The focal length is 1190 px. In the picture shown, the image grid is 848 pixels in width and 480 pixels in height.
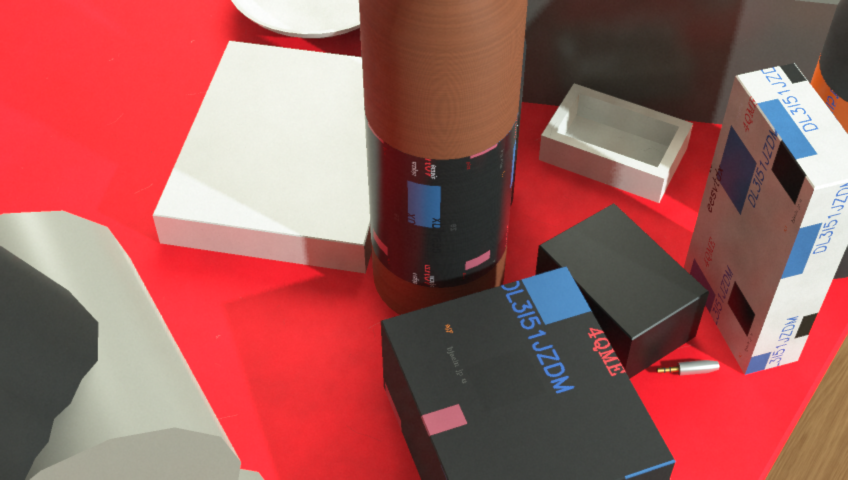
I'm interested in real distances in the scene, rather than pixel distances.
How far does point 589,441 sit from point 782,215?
6.41 inches

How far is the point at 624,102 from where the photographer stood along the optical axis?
866 millimetres

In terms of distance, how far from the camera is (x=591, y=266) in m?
0.74

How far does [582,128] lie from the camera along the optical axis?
881 millimetres

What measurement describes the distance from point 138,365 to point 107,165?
54.9cm

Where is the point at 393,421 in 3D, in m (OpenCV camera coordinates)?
(-0.019, 0.110, 0.724)

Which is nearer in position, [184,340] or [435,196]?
[435,196]

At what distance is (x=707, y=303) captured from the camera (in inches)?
30.51

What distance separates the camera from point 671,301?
2.366 ft

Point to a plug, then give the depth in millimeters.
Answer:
(691, 367), 740 millimeters

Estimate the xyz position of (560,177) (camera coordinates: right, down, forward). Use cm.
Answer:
(9.8, -4.5, 85.3)

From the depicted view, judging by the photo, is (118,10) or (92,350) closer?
(92,350)

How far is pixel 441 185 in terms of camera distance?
0.67 meters

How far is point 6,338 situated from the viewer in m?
0.29

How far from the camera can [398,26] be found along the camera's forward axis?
0.59m

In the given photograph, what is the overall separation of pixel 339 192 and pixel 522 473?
0.858 feet

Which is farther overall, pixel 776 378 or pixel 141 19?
pixel 141 19

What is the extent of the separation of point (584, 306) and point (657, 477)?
0.11m
